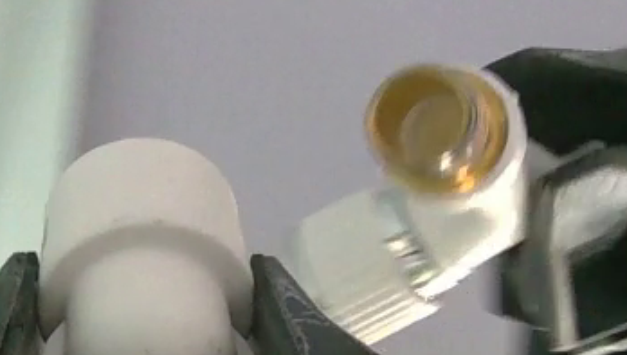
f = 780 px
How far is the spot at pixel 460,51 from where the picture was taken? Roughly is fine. The camera is 78cm from the spot at pixel 460,51.
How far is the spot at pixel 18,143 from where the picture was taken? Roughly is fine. The camera is 58cm from the spot at pixel 18,143.
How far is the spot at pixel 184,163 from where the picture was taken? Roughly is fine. The camera is 13cm from the spot at pixel 184,163.
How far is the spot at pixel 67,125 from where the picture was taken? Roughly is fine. The camera is 69cm from the spot at pixel 67,125.
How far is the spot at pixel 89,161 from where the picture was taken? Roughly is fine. The camera is 13cm from the spot at pixel 89,161.
